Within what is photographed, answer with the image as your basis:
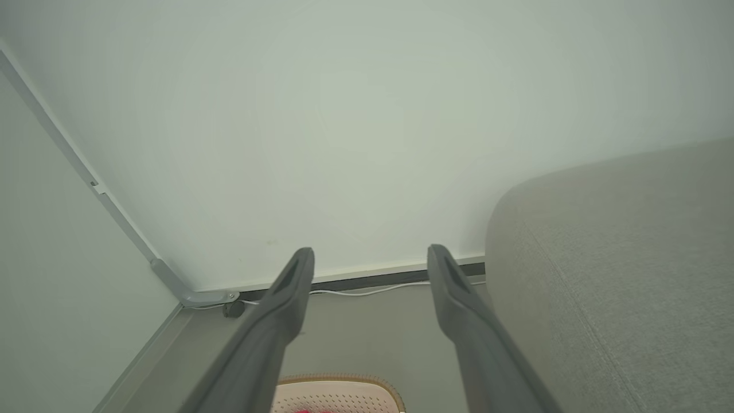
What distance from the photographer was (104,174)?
0.74 meters

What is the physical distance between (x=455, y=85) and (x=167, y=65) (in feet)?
1.91

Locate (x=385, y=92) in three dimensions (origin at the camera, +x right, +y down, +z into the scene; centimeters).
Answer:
(3.7, -26.7, 55.9)

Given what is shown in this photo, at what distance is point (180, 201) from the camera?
0.77 m

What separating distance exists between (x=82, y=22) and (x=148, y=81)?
0.509ft

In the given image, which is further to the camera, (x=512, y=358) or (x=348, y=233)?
(x=348, y=233)

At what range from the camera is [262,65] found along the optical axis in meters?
0.56

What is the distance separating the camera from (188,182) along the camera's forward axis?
730mm

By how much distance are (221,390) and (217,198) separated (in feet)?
2.60

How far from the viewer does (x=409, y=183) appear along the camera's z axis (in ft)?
2.19

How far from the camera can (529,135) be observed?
0.57 metres

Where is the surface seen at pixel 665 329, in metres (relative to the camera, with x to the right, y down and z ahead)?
(0.240, 0.082, 0.217)

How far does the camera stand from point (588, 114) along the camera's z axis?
0.54 m

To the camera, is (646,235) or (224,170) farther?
(224,170)

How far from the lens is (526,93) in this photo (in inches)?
20.87

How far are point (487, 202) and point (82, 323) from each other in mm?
1020

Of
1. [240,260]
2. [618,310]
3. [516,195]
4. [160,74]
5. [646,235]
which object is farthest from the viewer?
[240,260]

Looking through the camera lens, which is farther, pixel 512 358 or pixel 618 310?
pixel 618 310

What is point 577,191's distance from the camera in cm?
39.4

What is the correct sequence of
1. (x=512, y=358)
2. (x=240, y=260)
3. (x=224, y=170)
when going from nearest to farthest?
(x=512, y=358), (x=224, y=170), (x=240, y=260)

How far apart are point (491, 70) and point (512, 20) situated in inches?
3.14

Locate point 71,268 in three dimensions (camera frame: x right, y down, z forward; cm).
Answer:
(-71.2, 9.7, 66.0)

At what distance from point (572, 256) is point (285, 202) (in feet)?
2.03
